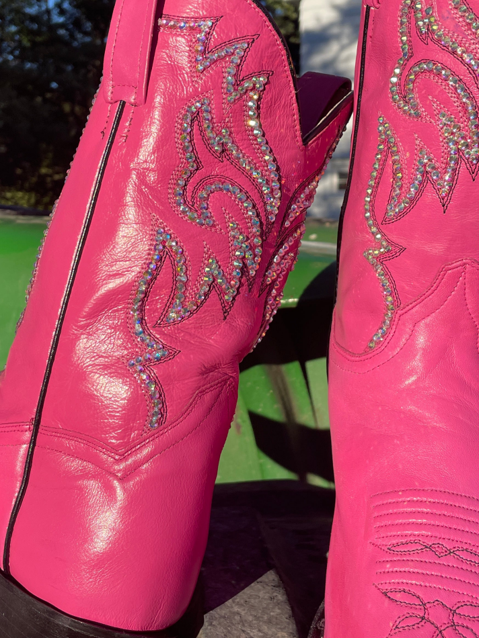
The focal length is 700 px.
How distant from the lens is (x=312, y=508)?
1.43m

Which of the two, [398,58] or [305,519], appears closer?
[398,58]

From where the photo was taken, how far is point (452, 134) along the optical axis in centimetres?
85

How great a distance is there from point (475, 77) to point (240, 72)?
28 centimetres

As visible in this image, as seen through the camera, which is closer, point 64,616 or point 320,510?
point 64,616

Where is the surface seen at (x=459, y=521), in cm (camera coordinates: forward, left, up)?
(83, -25, -23)

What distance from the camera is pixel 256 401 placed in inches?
63.3

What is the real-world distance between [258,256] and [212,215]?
3.6 inches

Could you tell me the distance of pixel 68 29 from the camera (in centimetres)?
1506

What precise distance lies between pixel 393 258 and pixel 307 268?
1.71 feet

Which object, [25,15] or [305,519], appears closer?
[305,519]

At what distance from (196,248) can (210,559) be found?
0.57 metres

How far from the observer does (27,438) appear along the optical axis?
0.88 meters

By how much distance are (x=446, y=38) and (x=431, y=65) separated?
0.03 m

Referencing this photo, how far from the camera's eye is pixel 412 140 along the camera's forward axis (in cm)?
87

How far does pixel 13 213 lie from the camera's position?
6.85 feet

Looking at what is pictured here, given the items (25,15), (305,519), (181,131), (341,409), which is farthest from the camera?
(25,15)

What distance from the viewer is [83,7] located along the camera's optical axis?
1543 cm

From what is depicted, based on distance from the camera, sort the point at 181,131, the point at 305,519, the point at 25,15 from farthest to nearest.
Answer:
the point at 25,15, the point at 305,519, the point at 181,131

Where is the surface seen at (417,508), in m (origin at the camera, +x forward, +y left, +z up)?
(0.84, -0.21, -0.22)

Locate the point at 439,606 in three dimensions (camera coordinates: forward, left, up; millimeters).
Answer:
(769, -209, -300)

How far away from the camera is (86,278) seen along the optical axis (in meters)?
0.84

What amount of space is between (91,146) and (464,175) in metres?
0.46
